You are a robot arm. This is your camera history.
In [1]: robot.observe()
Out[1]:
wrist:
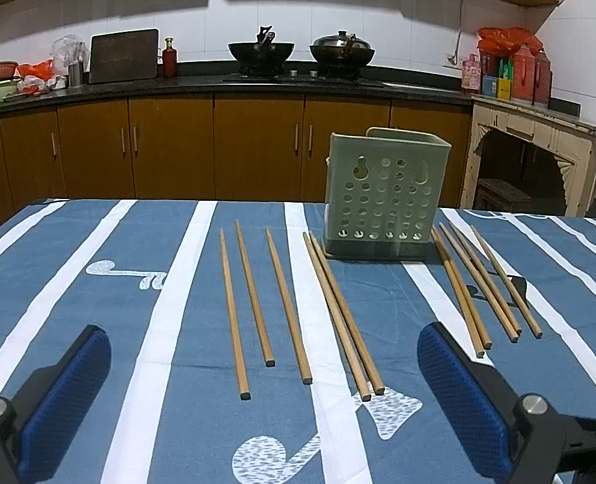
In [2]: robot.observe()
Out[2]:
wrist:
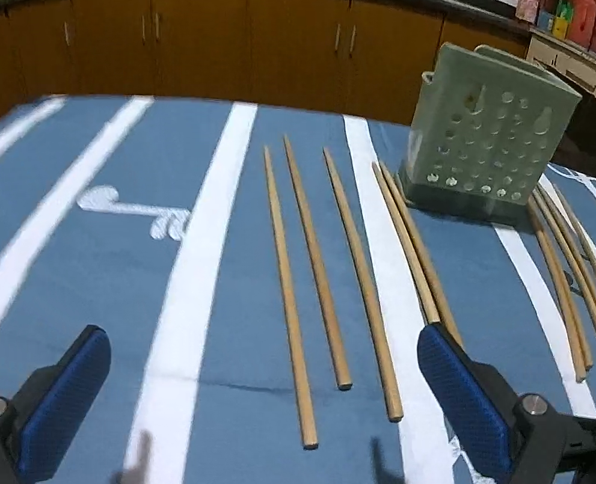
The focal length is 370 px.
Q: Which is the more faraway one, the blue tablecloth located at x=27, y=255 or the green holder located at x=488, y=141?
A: The green holder.
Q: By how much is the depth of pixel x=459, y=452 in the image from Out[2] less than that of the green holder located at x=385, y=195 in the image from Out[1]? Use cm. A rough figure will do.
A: 24 cm.
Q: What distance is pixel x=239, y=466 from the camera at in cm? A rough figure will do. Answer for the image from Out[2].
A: 15 cm.
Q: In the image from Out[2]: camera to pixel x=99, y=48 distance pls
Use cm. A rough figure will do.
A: 125 cm.
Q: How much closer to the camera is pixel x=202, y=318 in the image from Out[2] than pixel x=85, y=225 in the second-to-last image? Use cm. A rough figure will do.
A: 26 cm.
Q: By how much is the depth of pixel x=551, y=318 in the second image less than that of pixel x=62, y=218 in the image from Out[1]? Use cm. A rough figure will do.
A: 24 cm.
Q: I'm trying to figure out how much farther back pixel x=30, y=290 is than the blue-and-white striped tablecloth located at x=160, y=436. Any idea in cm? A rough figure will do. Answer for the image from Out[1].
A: 11 cm.
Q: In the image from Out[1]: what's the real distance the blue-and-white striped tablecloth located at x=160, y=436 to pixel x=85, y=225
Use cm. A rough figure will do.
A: 37 cm.
